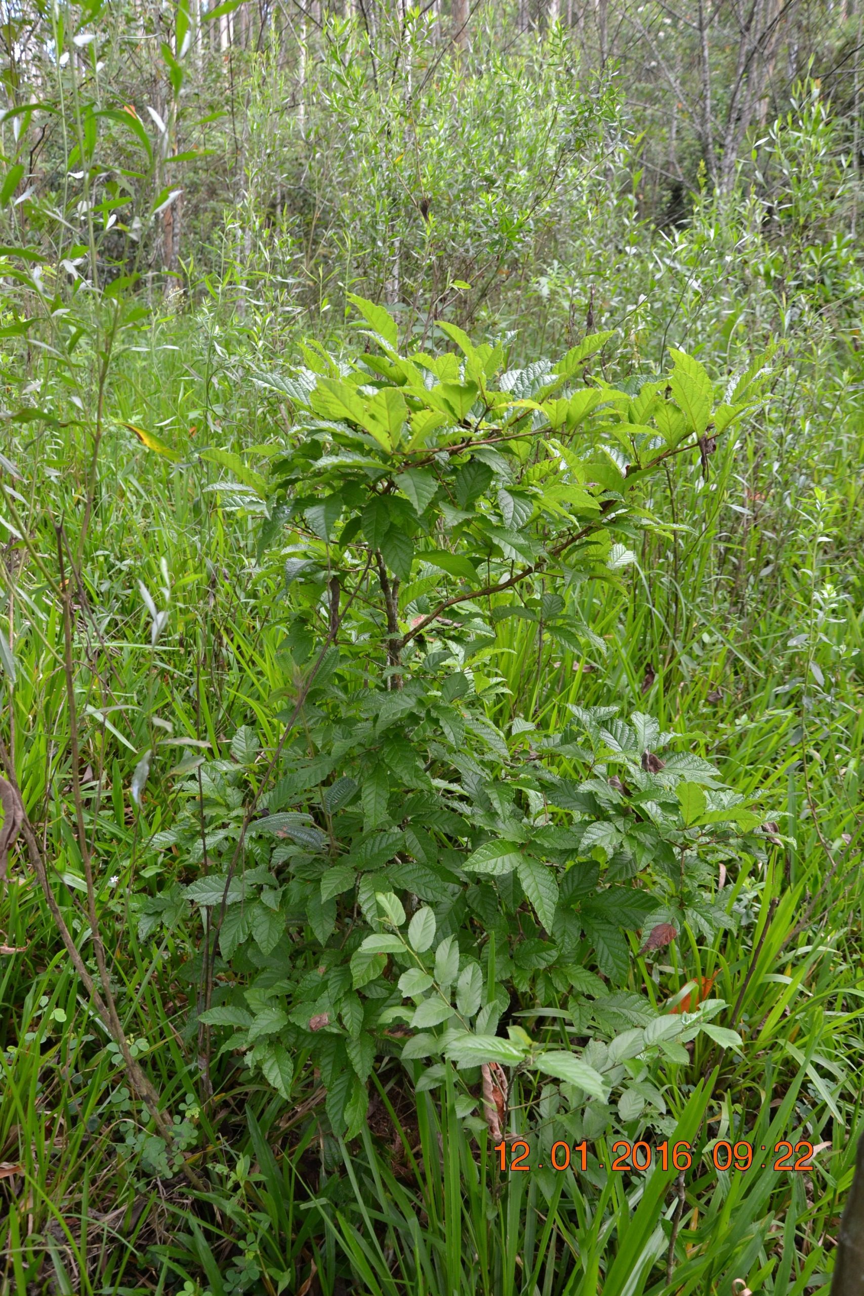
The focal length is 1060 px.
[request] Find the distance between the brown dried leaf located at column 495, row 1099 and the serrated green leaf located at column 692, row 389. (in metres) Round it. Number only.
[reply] 1.1
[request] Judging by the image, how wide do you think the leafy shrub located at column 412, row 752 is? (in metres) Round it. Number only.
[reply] 0.8
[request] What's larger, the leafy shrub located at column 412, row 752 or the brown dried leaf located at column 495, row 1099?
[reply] leafy shrub
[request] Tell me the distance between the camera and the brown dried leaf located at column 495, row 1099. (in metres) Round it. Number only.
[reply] 1.6
